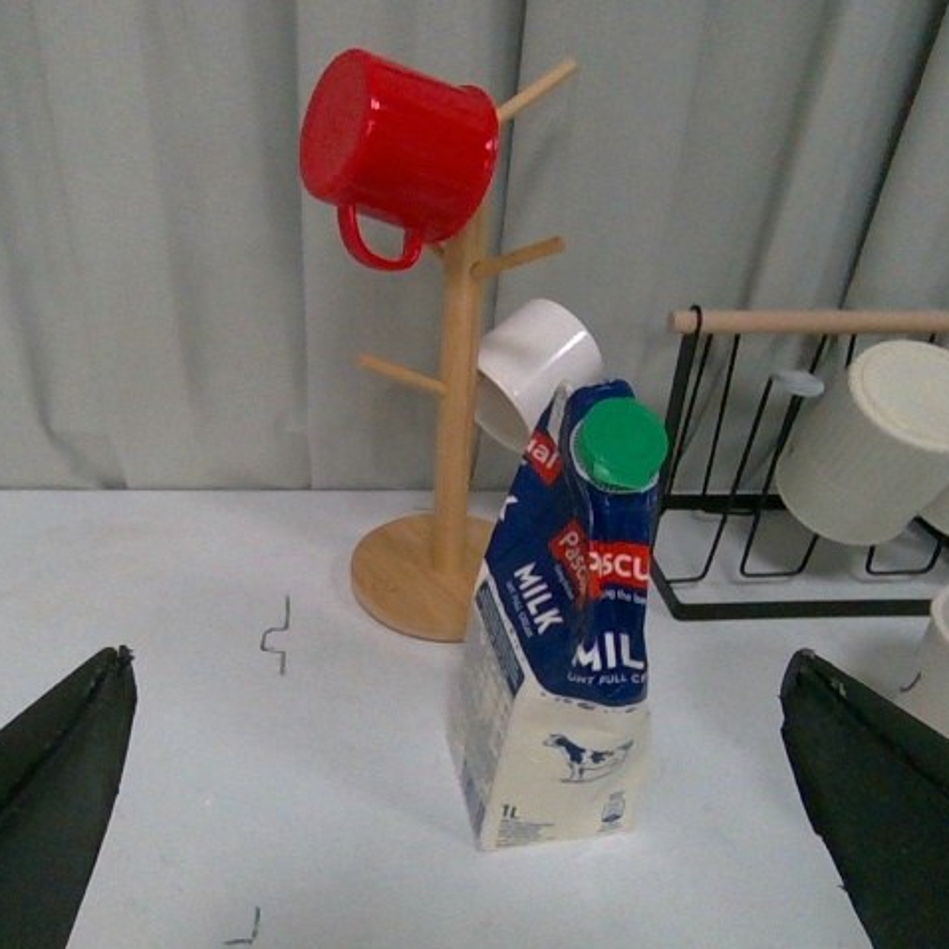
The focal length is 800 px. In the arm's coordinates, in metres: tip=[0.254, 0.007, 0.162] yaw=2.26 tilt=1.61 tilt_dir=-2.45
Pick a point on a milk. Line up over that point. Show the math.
Milk: at (560, 628)
Spot straight below the gripper: below the image
Error right in the image ≈ 0.067 m
Error up in the image ≈ 0.163 m
Image right, in the arm's axes = (cos(yaw), sin(yaw)) = (cos(2.26), sin(2.26)) = (-0.636, 0.772)
Image up, in the arm's axes = (-sin(yaw), cos(yaw)) = (-0.772, -0.636)
Move = error right × image right + error up × image up = 0.067 × (-0.636, 0.772) + 0.163 × (-0.772, -0.636) = (-0.168, -0.052) m
Target = tip + move = (0.254, 0.007) + (-0.168, -0.052) = (0.086, -0.045) m
Distance to move = √((-0.168)² + (-0.052)²) = 0.176 m
Lined up before the move (within 0.02 m)? 0.176 ≥ 0.02, so no
